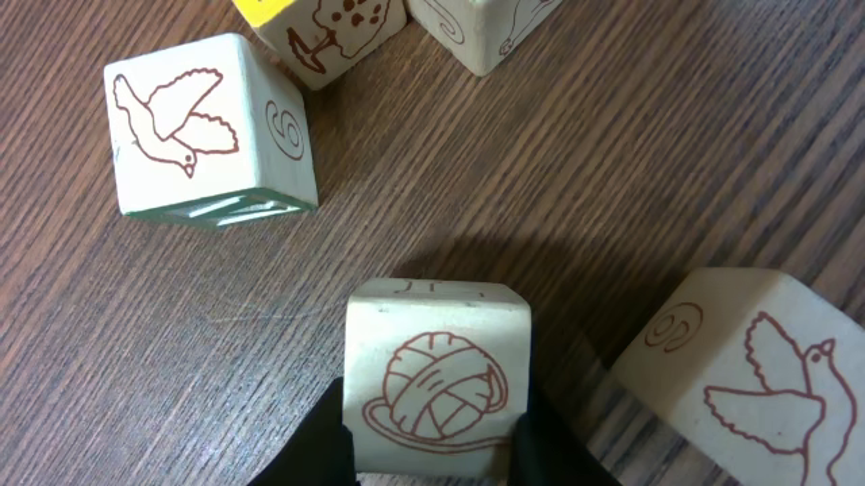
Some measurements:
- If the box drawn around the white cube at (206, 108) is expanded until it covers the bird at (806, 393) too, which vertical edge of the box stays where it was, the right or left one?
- left
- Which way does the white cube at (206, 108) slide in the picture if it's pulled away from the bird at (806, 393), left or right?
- left
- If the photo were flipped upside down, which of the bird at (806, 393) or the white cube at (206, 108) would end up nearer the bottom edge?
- the white cube
